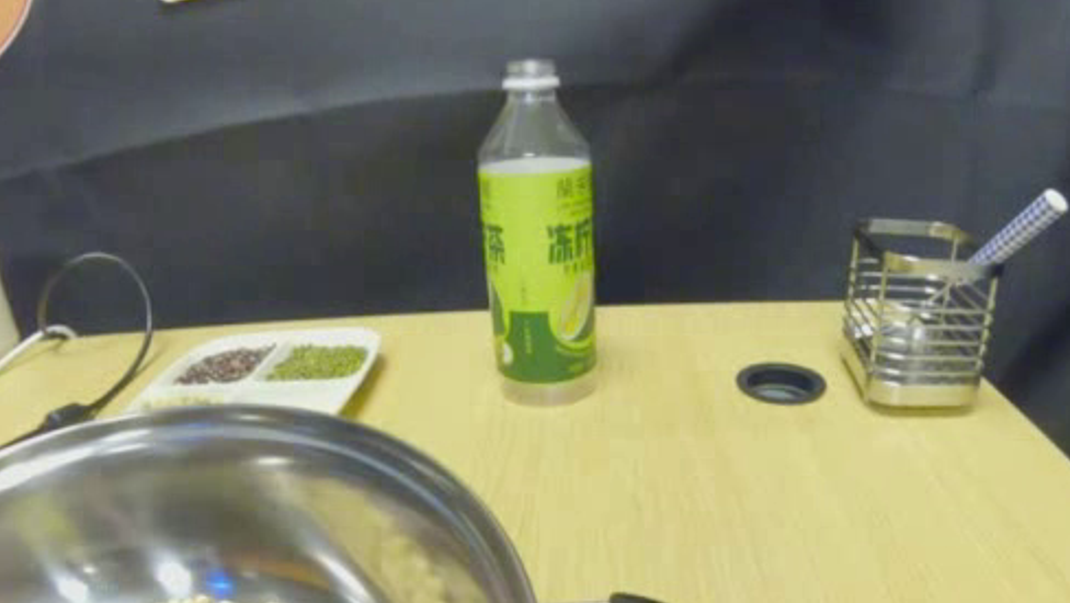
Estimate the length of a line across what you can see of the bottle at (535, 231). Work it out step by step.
Actual span ≈ 5.9 cm
Opposite edges: (483, 234), (592, 229)
Apparent span = √((592 - 483)² + (234 - 229)²) = 109 px
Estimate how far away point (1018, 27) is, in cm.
52.5
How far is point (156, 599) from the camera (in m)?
0.221
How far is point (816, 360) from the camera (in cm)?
44.9
